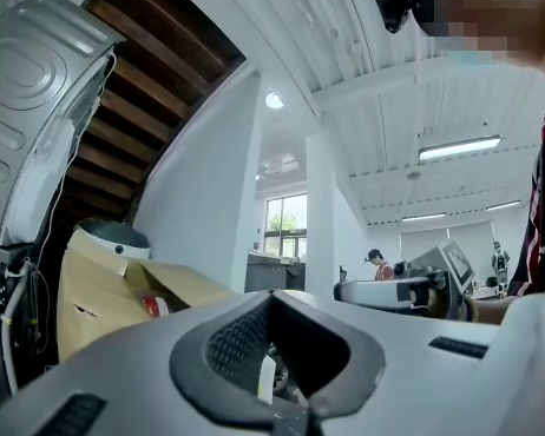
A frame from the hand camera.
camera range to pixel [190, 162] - 133 cm
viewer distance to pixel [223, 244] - 84 cm
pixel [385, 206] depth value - 421 cm
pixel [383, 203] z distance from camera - 406 cm
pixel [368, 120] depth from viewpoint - 180 cm
